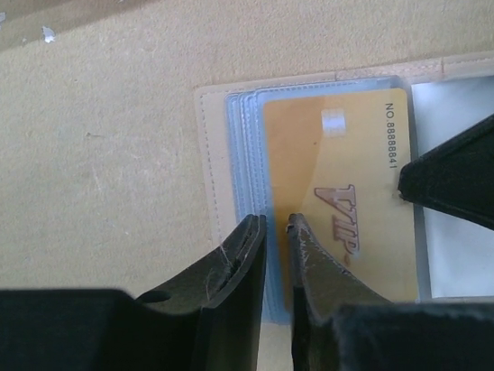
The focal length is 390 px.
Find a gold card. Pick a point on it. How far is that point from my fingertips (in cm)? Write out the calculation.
Where the fingertips would meet: pixel (275, 223), depth ~ 14.8 cm
Gold card: pixel (336, 134), depth ~ 14.9 cm
Ahead = object depth - fingertip depth = 14.9 - 14.8 = 0.1 cm
Right of the fingertips ~ 2.3 cm
Down from the fingertips ~ -3.4 cm
Distance = sqrt(ahead**2 + right**2 + down**2) = sqrt(0.1**2 + 2.3**2 + (-3.4)**2) = 4.1 cm
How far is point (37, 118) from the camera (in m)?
0.166
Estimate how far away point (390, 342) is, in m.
0.030
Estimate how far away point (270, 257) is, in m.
0.156
